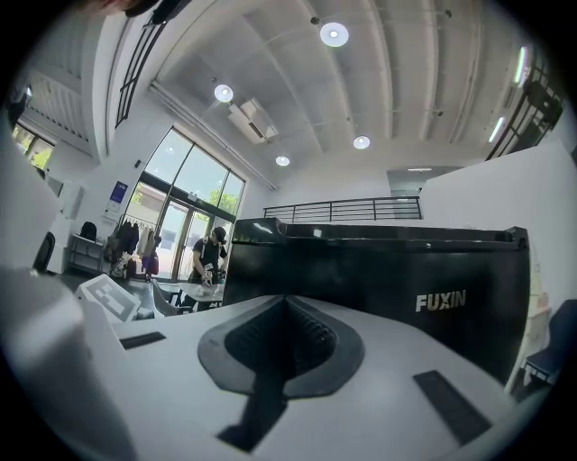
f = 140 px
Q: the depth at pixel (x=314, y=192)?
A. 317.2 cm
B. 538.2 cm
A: B. 538.2 cm
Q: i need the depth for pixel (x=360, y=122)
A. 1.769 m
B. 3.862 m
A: B. 3.862 m
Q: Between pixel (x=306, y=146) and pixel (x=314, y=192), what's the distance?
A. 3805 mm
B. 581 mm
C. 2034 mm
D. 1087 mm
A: C. 2034 mm
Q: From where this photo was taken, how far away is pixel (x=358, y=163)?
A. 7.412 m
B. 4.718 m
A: B. 4.718 m
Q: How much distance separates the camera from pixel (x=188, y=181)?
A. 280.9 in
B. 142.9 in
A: B. 142.9 in
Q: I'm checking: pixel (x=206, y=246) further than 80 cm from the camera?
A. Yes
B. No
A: A. Yes
